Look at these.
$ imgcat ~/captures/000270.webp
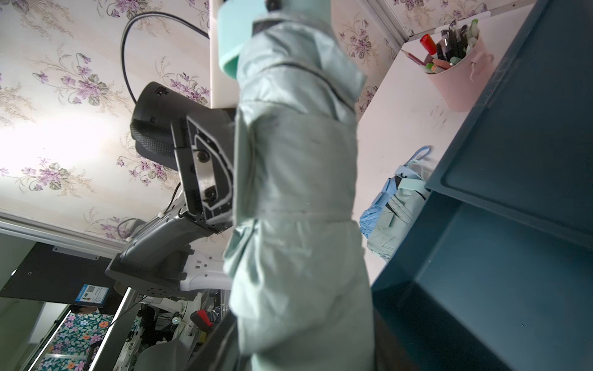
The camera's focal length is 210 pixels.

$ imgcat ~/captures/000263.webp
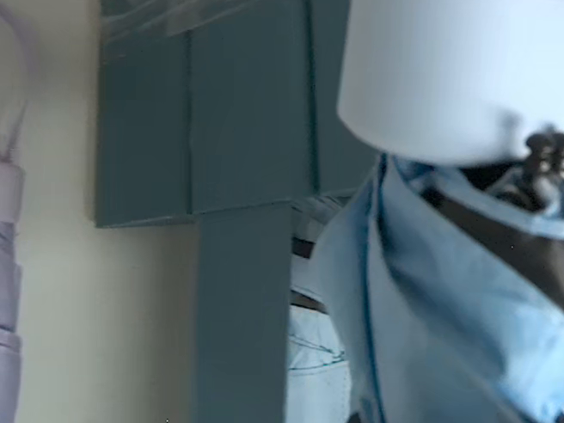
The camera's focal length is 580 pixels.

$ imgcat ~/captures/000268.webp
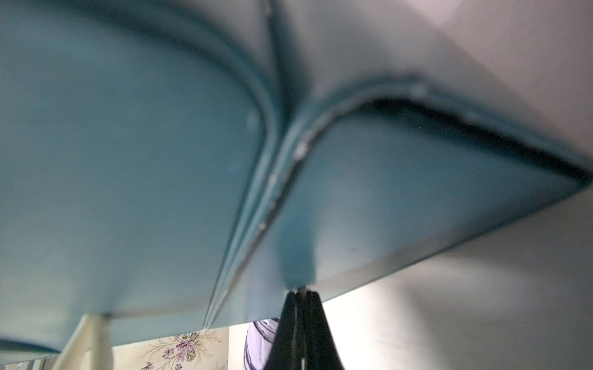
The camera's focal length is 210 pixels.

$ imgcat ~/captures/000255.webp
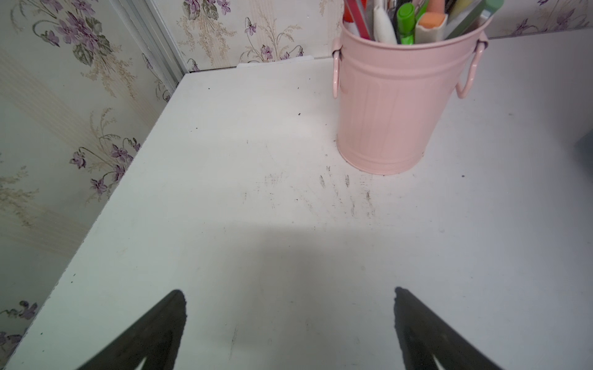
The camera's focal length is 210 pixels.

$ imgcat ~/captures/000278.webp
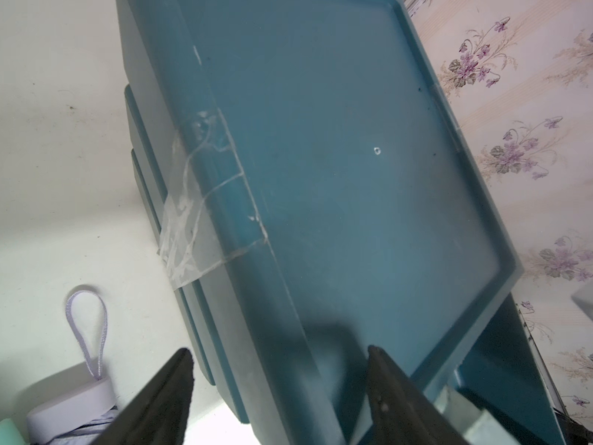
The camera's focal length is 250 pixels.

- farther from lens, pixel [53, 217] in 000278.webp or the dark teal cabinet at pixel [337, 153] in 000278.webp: pixel [53, 217] in 000278.webp
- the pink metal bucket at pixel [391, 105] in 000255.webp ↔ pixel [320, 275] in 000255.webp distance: 13.4 centimeters
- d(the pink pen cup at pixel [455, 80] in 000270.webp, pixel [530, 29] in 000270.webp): 25.0 centimeters
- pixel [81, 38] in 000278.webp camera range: 28.1 centimeters
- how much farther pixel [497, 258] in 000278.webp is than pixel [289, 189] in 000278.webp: 7.5 centimeters
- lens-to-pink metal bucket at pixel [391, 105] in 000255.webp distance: 15.2 centimeters
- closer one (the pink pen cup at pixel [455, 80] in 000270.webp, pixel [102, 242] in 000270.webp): the pink pen cup at pixel [455, 80] in 000270.webp
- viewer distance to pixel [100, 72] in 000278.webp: 28.2 centimeters
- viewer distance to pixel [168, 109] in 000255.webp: 35.0 centimeters
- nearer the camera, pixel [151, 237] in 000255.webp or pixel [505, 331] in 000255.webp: pixel [505, 331] in 000255.webp
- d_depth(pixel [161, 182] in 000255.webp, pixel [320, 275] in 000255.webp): 8.9 centimeters
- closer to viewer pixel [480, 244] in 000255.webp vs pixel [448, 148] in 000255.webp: pixel [480, 244] in 000255.webp
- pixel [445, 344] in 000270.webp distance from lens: 7.0 centimeters
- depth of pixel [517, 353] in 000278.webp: 19.3 centimeters
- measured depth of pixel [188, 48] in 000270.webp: 55.9 centimeters
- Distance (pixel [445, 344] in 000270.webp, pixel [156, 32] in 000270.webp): 74.5 centimeters
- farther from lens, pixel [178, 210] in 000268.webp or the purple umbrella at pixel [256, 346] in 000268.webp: the purple umbrella at pixel [256, 346] in 000268.webp
